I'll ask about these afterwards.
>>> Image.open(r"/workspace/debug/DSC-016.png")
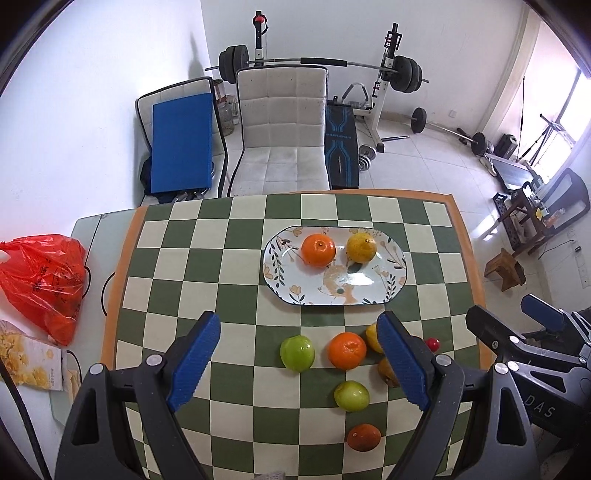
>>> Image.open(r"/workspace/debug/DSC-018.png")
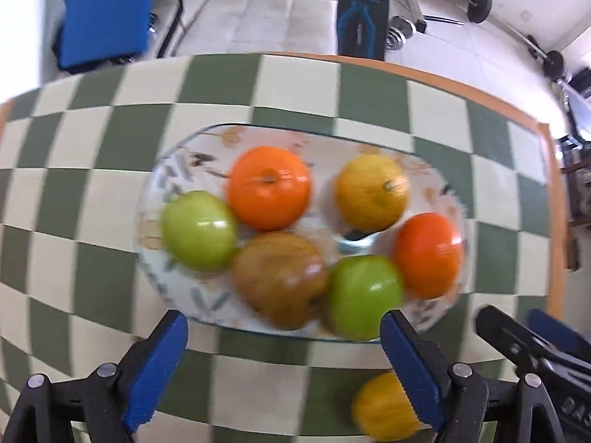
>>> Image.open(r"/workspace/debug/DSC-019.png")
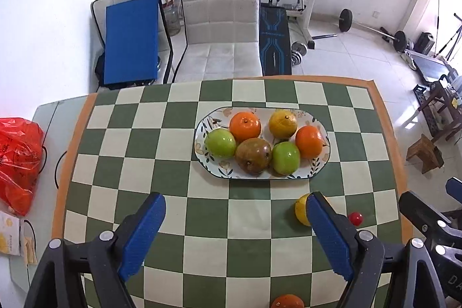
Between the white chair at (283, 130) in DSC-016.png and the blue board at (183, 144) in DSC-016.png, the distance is 464 millimeters.
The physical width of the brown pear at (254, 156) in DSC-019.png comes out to 63 millimeters.
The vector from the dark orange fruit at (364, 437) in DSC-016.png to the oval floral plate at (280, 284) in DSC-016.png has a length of 306 millimeters.
